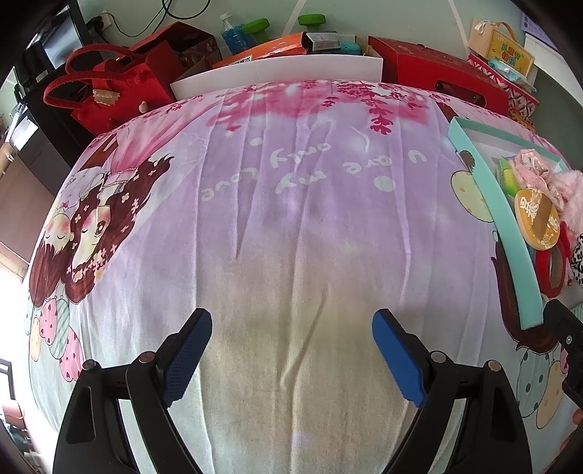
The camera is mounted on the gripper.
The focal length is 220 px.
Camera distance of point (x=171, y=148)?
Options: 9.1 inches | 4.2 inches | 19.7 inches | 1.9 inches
9.1 inches
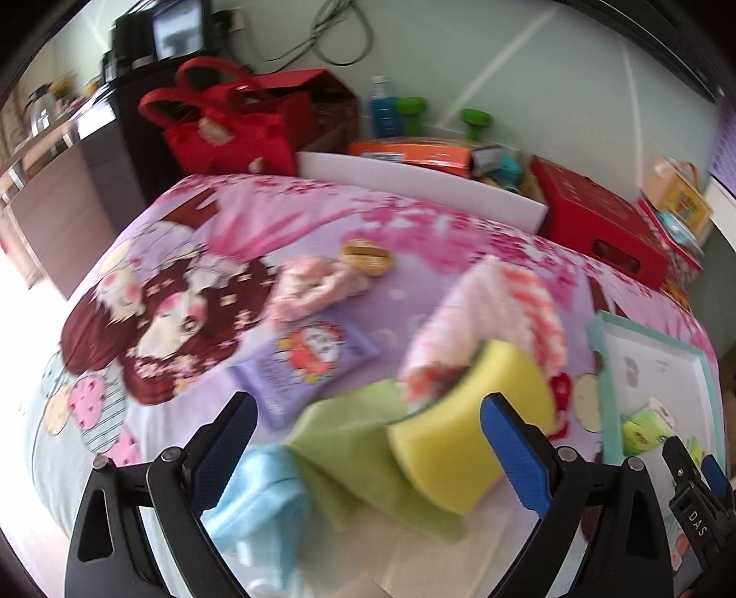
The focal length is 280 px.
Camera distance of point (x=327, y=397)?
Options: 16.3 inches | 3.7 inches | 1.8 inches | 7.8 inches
7.8 inches
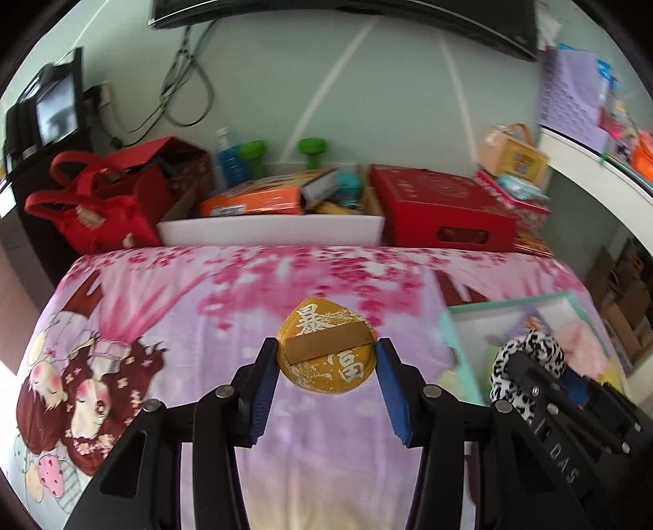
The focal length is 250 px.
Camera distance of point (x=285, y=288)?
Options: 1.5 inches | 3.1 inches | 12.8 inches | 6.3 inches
12.8 inches
